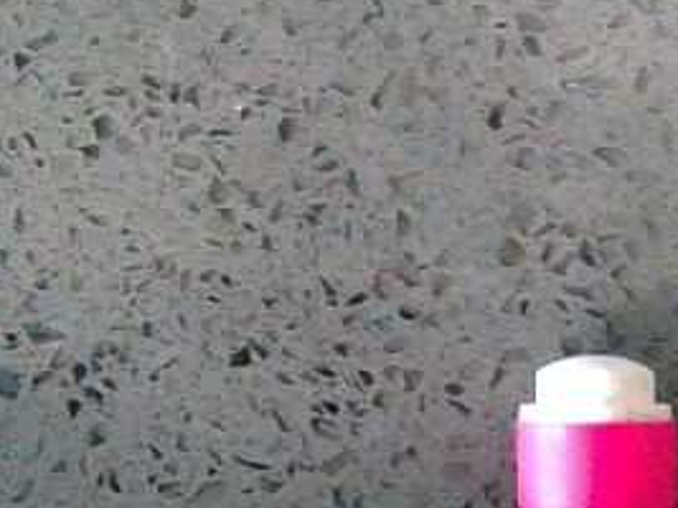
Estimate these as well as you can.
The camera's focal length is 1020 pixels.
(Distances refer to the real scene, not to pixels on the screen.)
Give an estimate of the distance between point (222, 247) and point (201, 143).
1.2 cm.

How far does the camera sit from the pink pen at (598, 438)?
8.5 cm.

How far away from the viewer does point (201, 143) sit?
11.9 cm.

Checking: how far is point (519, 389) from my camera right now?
10.6 cm.

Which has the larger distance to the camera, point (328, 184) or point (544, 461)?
Point (328, 184).

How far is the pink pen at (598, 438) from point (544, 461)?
0.6 cm.

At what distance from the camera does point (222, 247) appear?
11.6 cm.

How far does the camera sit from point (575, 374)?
9.2 cm.

